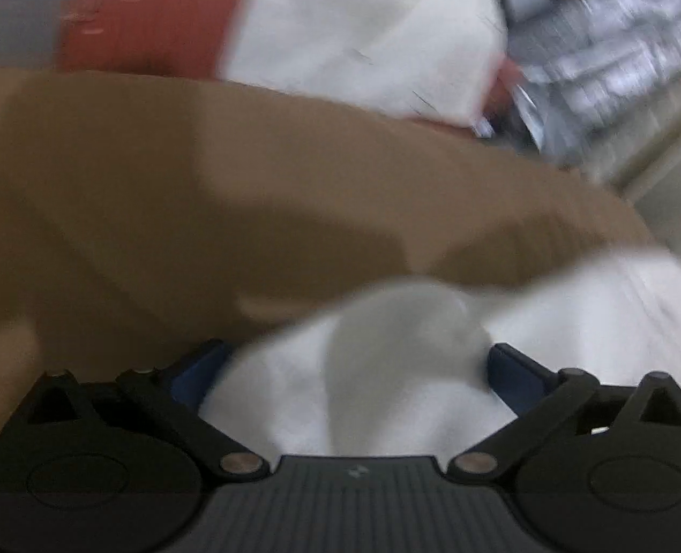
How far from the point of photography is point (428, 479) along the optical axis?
0.062 metres

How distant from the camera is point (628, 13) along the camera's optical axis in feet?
1.845

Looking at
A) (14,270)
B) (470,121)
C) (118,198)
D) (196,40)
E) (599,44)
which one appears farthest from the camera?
(599,44)

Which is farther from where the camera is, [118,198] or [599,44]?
[599,44]

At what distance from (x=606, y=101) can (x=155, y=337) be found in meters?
1.038

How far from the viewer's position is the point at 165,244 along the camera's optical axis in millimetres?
127

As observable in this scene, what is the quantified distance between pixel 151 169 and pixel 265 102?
0.077 meters

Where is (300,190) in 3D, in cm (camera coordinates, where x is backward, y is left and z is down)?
(-17.2, 1.8, -3.7)

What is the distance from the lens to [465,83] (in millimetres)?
274

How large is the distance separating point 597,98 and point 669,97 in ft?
0.802

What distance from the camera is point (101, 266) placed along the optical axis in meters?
0.111

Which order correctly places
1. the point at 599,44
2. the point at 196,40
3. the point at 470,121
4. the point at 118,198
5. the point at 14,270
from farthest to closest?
the point at 599,44 → the point at 470,121 → the point at 196,40 → the point at 118,198 → the point at 14,270

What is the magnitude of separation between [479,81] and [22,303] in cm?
31.9

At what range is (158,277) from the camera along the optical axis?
0.121 metres

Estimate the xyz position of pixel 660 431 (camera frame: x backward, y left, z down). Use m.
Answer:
(-0.060, -0.068, 0.034)

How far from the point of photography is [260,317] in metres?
0.136

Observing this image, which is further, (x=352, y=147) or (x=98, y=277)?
(x=352, y=147)

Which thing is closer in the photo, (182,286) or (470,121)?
(182,286)

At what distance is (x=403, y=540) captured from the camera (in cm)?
4.9

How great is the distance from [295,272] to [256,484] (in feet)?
0.322

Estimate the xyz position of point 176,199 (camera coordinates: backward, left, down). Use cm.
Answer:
(-13.7, 6.0, -2.8)

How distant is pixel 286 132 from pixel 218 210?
0.206 feet

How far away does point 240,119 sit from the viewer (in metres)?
0.172
